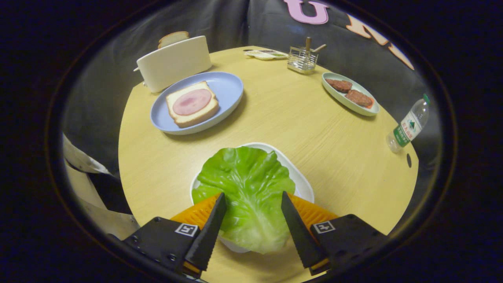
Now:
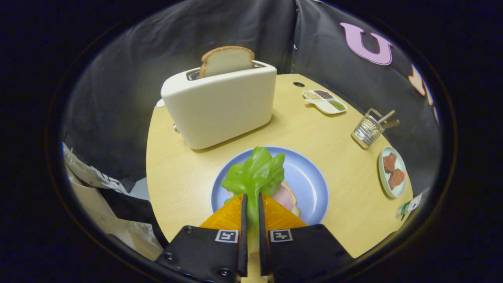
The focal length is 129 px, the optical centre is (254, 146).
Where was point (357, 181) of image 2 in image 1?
[292, 91]
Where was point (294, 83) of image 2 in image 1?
[243, 50]
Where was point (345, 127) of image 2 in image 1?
[283, 65]
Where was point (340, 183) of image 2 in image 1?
[268, 91]
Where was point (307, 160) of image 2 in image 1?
[226, 74]
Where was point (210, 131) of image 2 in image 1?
[165, 77]
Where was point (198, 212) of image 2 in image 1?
[149, 127]
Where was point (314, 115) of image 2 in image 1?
[253, 62]
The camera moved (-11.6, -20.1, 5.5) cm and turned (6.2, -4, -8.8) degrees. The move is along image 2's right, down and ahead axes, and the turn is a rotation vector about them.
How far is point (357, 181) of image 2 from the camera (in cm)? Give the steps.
Match in image 1: (292, 91)
Lens distortion: too large to triangulate
Estimated depth ≈ 22.5 cm
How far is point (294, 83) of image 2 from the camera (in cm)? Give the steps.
Match in image 1: (243, 50)
Lens distortion: too large to triangulate
Estimated depth ≈ 51.8 cm
